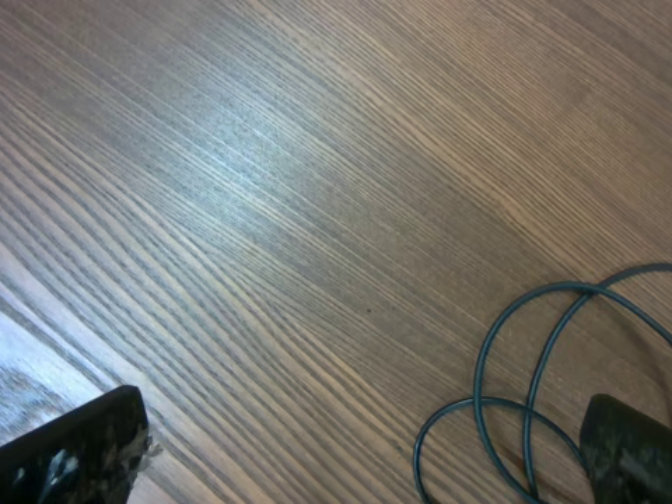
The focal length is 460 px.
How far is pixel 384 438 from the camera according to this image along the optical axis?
0.251m

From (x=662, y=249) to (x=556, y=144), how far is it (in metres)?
0.091

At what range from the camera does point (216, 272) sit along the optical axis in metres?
0.259

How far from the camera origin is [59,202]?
10.37 inches

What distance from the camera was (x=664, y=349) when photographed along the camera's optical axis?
10.01 inches

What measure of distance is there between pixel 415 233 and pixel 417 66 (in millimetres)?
101

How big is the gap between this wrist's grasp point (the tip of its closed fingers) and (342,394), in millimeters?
165

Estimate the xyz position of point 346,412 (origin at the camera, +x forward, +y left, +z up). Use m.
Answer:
(0.252, -0.006, -0.089)

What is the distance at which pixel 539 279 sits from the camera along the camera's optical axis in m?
0.258

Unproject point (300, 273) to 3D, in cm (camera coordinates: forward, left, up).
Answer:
(25.9, 2.0, -1.2)

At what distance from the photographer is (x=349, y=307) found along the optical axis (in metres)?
0.257

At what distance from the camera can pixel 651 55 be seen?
0.270 metres

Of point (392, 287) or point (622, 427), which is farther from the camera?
point (392, 287)

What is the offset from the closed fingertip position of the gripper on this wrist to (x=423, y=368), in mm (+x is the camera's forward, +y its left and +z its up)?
(159, -43, -32)

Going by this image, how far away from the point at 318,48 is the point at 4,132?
18.3cm

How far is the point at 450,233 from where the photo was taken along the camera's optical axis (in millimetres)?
261

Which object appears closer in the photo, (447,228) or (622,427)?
(622,427)

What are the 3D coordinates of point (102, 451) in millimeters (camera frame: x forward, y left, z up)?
(83, 41, -35)

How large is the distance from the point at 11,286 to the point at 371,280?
0.197 metres

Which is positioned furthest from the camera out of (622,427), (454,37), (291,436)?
(454,37)

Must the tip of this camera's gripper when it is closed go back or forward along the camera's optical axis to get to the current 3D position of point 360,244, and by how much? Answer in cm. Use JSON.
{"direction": "forward", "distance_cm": 16.6}

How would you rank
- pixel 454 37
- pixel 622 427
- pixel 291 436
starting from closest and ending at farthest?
1. pixel 622 427
2. pixel 291 436
3. pixel 454 37

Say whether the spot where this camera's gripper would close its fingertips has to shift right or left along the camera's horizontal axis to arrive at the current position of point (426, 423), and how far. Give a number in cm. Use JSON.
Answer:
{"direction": "right", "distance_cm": 4.4}

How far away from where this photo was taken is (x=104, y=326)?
0.257 m

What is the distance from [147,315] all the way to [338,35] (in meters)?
0.196

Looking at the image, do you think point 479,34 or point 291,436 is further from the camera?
point 479,34

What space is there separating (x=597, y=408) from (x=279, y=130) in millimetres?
223
